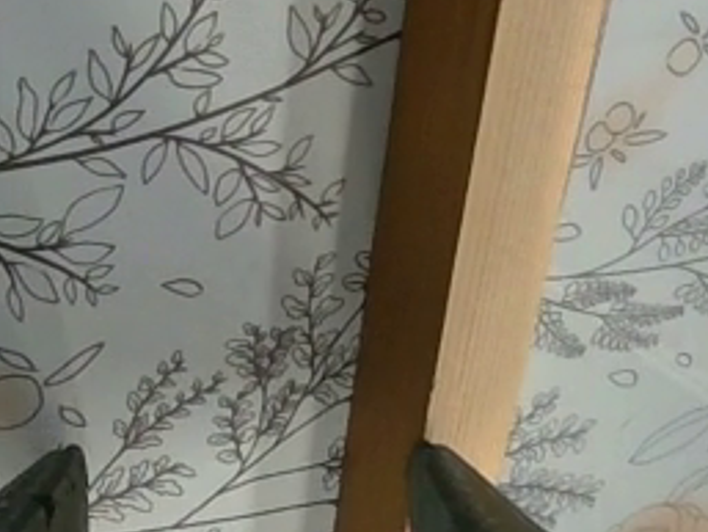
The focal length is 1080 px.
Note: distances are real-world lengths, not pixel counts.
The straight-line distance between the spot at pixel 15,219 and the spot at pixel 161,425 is 1.6 inches.
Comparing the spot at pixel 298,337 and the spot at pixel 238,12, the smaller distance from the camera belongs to the spot at pixel 238,12.
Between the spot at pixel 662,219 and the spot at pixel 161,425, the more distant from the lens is the spot at pixel 662,219.
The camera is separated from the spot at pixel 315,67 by 5.4 inches.
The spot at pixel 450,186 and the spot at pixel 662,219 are 2.3 inches apart.
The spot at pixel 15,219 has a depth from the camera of 5.0 inches.
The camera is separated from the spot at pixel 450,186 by 5.3 inches.
